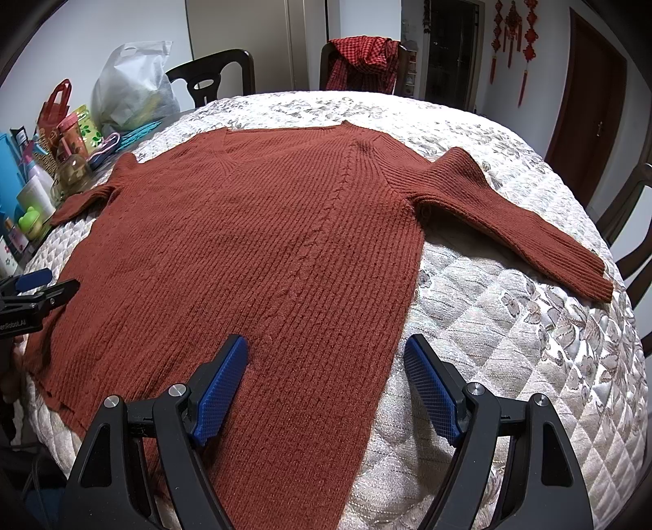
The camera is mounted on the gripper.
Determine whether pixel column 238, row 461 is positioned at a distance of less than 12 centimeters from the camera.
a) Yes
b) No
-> a
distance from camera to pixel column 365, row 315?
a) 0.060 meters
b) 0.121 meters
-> b
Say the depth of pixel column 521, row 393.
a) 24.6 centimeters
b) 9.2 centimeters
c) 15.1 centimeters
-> b
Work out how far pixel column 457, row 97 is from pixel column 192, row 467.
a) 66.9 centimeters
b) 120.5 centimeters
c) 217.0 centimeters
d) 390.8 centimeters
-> d
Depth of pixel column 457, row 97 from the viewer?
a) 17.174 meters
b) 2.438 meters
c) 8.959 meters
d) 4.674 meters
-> b
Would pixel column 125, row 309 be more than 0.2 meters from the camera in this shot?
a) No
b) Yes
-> a
